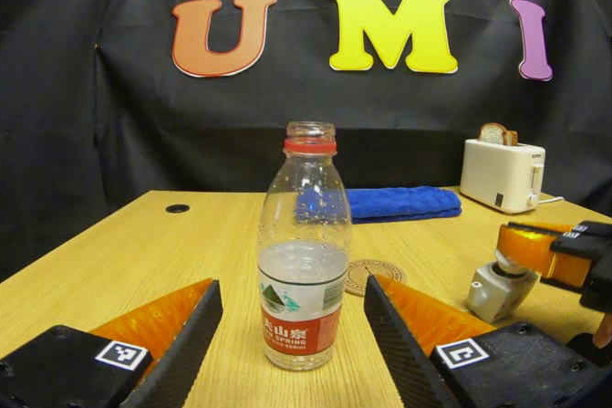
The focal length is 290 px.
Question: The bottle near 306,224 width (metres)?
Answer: The estimated width of the bottle near 306,224 is 0.050m.

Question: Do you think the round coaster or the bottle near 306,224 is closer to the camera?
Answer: Weighing the round coaster against the bottle near 306,224 for camera distance, the nearer is the bottle.

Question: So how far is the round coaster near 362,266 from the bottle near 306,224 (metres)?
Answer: The estimated distance from the bottle near 306,224 to the round coaster near 362,266 is 0.238m.

